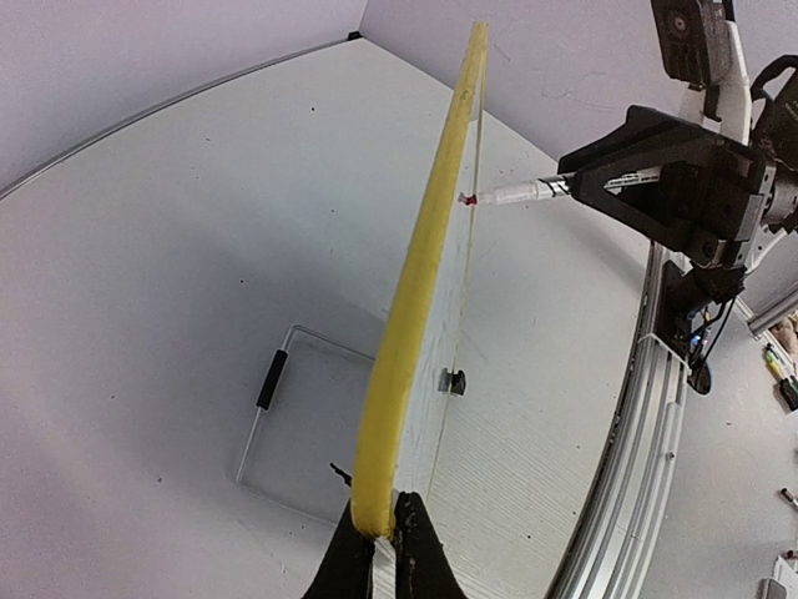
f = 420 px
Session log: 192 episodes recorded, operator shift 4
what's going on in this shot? A black gripper holds a yellow-edged white board over a white table while another robot arm on the right holds a white marker with a red tip near it.
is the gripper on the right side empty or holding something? It's holding something, a white pen-like marker.
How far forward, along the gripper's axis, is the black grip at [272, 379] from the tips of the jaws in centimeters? 22.0 cm
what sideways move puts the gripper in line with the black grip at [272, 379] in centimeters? left: 10.0 cm
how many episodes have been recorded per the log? 192 episodes have been recorded.
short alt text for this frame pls Robot grippers with yellow-edged board and marker
